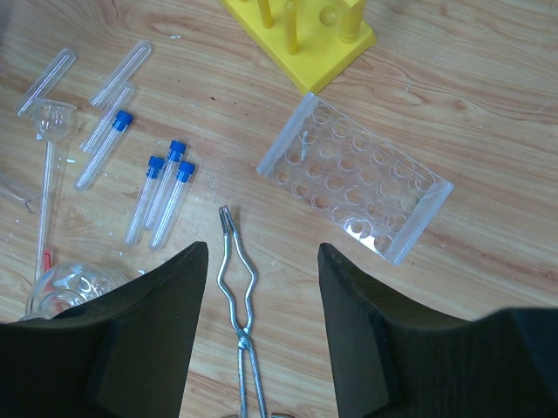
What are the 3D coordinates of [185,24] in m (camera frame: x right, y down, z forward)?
(-0.084, -0.168, 0.310)

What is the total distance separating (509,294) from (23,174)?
1.488 ft

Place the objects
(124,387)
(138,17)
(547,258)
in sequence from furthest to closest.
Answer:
(138,17)
(547,258)
(124,387)

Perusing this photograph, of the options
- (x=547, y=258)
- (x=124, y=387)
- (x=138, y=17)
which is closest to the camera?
(x=124, y=387)

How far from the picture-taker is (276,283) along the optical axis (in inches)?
11.78

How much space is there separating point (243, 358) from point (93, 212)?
0.19 metres

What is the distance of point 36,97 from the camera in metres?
0.32

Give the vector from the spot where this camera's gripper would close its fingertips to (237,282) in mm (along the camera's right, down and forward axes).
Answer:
(-28, 48, 153)

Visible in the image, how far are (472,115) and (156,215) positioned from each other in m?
0.29

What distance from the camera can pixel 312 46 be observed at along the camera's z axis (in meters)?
0.28

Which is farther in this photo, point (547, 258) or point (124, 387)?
point (547, 258)

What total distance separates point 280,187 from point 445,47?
0.609 feet

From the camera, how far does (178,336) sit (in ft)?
0.35

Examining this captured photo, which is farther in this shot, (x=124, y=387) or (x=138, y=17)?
(x=138, y=17)

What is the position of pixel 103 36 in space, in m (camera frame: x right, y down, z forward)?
(-0.163, -0.161, 0.317)

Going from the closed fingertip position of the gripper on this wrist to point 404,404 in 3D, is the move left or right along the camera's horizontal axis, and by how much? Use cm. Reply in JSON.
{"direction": "right", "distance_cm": 3.0}

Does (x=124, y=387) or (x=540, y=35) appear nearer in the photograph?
(x=124, y=387)

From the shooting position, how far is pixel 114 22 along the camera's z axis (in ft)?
1.04

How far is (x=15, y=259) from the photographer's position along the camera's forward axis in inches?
12.70

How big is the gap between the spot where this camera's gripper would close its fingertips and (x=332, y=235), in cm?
15.6

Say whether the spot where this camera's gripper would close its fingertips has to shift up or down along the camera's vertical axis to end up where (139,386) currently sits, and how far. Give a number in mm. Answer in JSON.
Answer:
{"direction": "down", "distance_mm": 22}

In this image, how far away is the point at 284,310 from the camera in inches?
11.74

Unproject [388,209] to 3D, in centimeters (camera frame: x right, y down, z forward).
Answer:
(9.6, 0.2, 29.1)

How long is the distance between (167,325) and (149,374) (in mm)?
15

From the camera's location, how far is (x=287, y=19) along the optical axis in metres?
0.24

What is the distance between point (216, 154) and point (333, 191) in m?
0.11

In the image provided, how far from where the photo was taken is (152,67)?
312 millimetres
